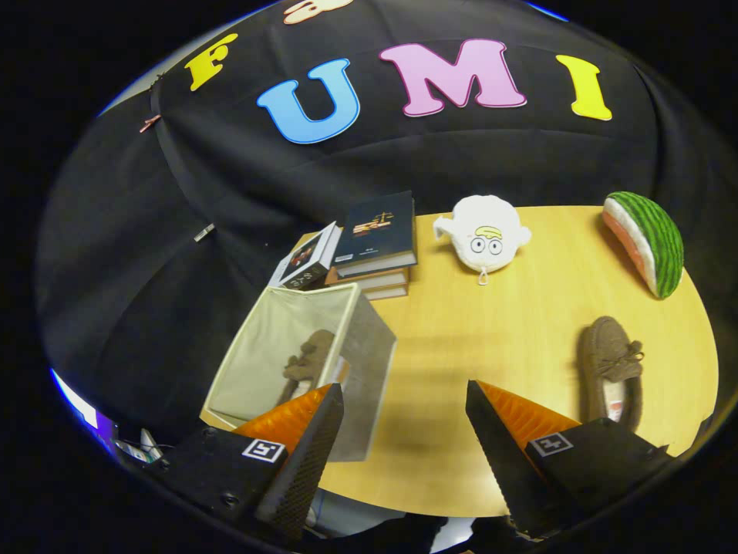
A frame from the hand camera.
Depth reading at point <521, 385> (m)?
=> 0.286 m
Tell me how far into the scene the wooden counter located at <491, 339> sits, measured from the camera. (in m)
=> 0.368 m
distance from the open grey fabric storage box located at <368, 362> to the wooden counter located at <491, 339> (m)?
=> 0.206 m
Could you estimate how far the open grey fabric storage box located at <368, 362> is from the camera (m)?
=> 0.342 m
